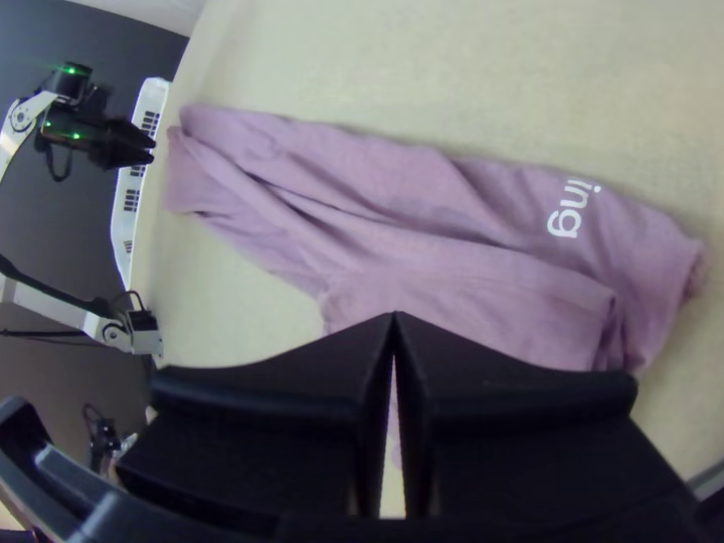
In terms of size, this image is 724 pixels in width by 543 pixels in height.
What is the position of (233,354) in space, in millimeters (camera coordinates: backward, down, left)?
(-368, 97, 146)

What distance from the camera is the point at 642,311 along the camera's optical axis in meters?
0.112

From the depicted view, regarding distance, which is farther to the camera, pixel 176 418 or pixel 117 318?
pixel 117 318

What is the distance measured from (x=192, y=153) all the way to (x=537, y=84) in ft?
1.467

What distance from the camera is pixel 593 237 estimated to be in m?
0.129

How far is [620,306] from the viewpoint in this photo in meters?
0.118

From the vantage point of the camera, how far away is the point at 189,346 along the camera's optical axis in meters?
0.466

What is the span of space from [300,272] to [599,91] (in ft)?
0.809

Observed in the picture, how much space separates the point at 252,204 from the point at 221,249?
9.8cm

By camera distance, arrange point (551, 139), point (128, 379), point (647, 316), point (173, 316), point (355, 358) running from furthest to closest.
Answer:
point (128, 379) → point (173, 316) → point (551, 139) → point (647, 316) → point (355, 358)

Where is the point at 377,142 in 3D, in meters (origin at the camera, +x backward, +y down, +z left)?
(-0.205, -0.080, -0.009)

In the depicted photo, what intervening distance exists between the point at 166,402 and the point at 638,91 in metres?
0.217

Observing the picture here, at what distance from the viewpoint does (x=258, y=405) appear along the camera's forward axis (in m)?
0.040

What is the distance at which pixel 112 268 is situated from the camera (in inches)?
48.01

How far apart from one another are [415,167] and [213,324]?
12.99 inches

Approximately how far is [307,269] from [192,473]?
0.239m

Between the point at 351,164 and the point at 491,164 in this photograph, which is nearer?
the point at 491,164

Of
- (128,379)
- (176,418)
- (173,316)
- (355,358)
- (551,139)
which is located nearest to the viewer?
(176,418)

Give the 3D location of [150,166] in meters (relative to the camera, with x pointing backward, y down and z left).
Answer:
(-0.638, -0.215, 0.478)

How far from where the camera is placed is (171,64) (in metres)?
1.256

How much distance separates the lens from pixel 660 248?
10.4cm

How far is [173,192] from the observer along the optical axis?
1.627 ft

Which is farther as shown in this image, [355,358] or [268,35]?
[268,35]
